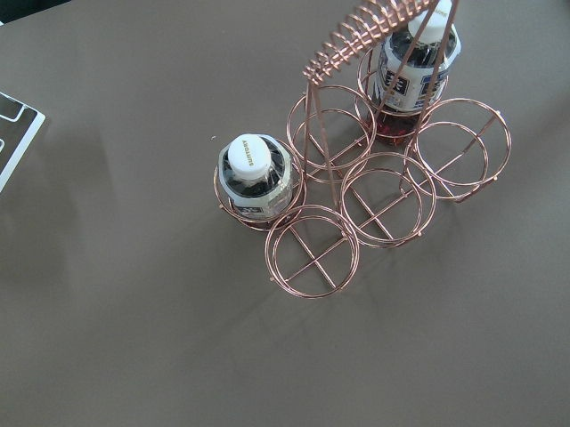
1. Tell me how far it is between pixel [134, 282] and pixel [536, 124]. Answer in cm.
52 cm
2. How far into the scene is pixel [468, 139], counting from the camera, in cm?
50 cm
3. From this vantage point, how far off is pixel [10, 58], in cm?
59 cm
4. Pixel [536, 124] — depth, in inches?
20 in
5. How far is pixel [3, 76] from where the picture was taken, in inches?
23 in
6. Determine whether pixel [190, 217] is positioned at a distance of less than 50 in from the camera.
yes
